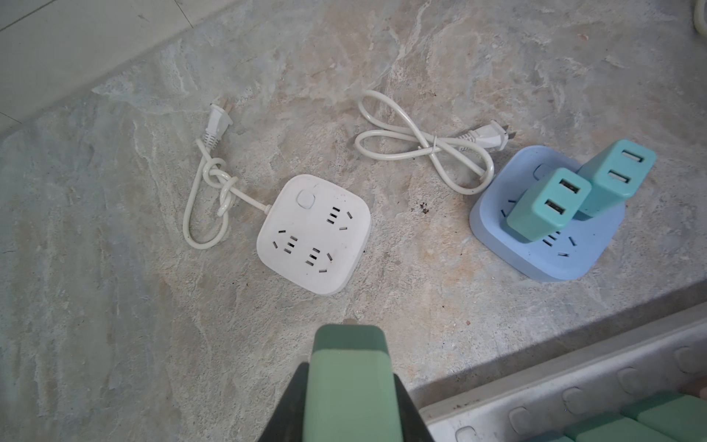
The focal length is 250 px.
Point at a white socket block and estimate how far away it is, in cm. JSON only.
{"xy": [313, 237], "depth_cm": 23.6}
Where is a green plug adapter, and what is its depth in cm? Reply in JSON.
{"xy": [617, 171], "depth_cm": 17.0}
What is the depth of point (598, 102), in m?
0.26
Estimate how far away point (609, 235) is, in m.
0.20
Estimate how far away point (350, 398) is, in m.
0.07
